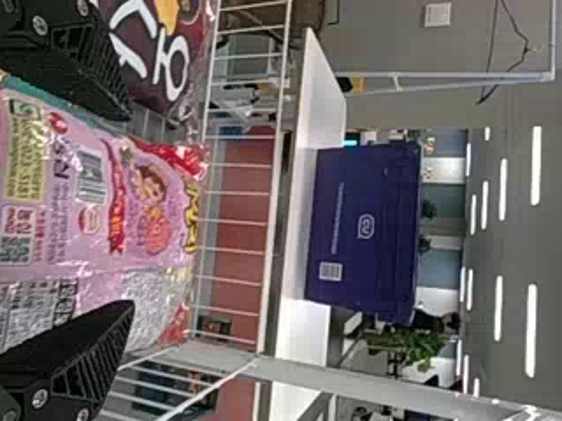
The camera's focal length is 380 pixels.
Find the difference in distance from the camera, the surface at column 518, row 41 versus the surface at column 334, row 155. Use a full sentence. From the viewpoint, the surface at column 518, row 41 is farther than the surface at column 334, row 155 by approximately 0.57 m.
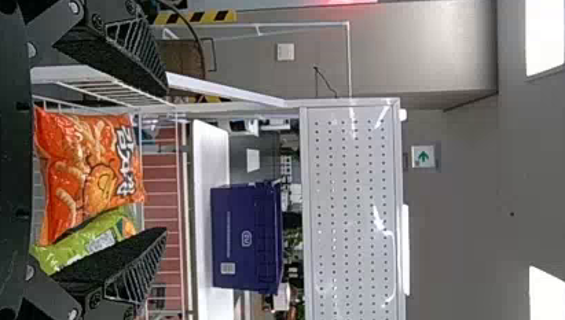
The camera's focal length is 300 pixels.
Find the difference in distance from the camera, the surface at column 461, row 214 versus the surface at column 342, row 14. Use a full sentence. From the viewpoint, the surface at column 461, row 214 is farther than the surface at column 342, row 14 by approximately 0.46 m.
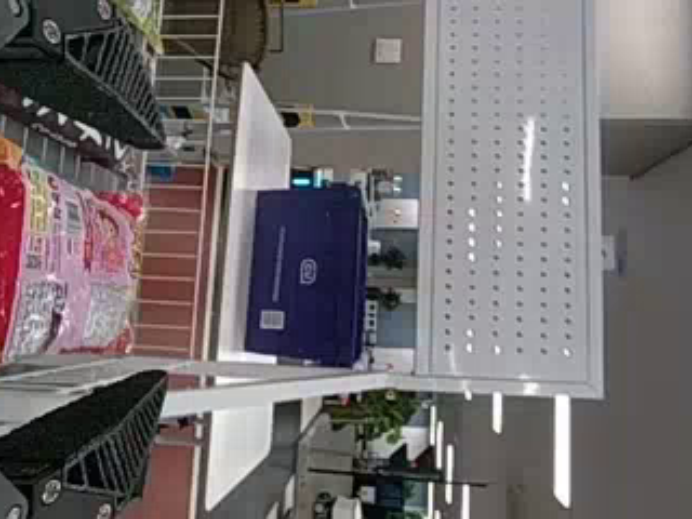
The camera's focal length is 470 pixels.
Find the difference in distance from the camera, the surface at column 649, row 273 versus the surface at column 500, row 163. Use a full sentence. From the viewpoint, the surface at column 649, row 273 is farther than the surface at column 500, row 163 by approximately 2.19 m.
